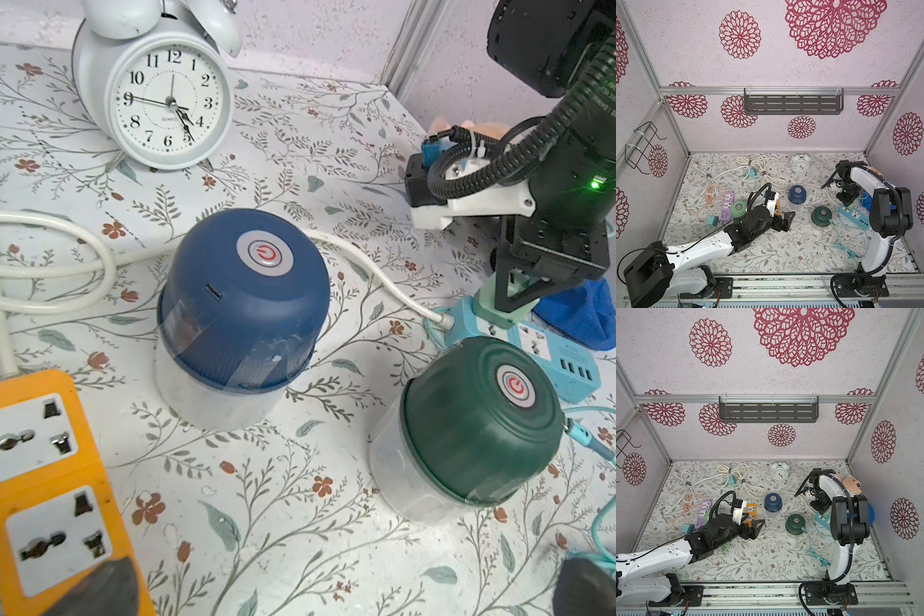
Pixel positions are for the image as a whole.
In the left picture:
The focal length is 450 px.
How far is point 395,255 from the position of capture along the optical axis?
46.3 centimetres

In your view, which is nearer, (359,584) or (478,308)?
(359,584)

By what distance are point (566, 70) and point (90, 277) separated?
1.076 feet

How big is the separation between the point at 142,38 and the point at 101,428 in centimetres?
23.7

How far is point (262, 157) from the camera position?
1.601 feet

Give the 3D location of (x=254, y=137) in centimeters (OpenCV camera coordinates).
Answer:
(-5.5, -17.1, 50.3)

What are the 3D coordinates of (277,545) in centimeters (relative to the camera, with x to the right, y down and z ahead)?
(-1.7, 12.9, 25.8)

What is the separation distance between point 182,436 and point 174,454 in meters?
0.011

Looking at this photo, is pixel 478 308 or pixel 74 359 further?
pixel 478 308

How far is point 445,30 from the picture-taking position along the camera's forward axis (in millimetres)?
713

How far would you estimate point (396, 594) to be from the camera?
26.0 cm

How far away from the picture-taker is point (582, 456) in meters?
0.376

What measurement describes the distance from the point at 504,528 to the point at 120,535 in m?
0.252

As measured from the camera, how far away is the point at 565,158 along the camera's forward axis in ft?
0.893

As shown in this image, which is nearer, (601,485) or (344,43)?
(601,485)

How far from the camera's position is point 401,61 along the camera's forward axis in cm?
72.9

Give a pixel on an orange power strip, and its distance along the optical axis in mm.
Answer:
(52, 487), 217 mm

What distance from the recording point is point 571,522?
33.0 centimetres
